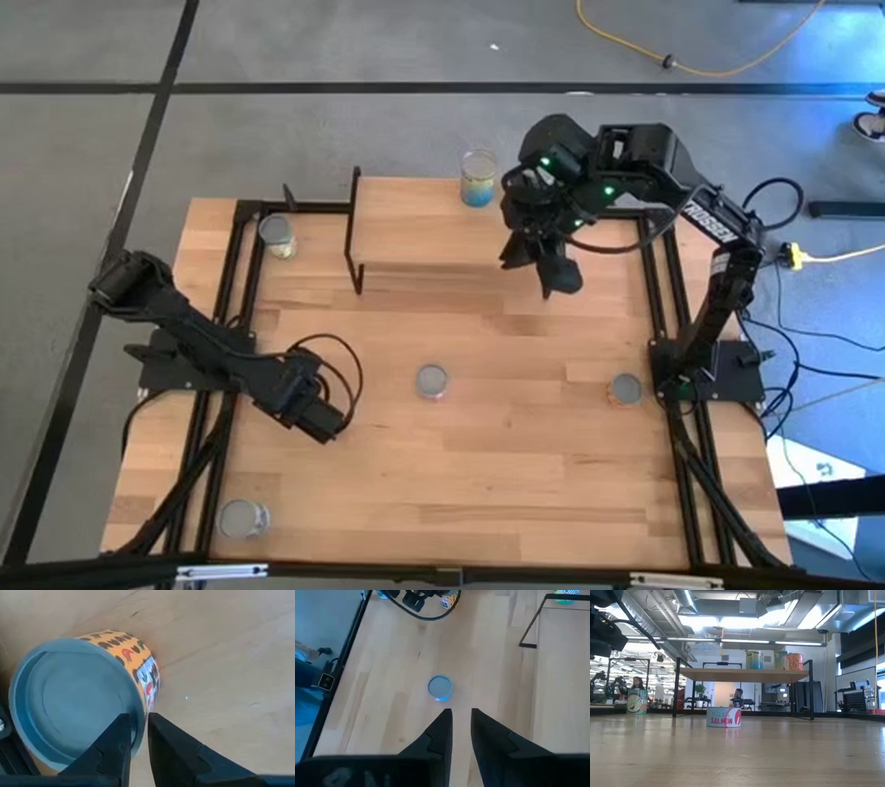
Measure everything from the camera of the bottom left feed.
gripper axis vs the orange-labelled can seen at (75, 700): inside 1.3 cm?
No.
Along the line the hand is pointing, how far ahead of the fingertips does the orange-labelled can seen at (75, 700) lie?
0.015 m.
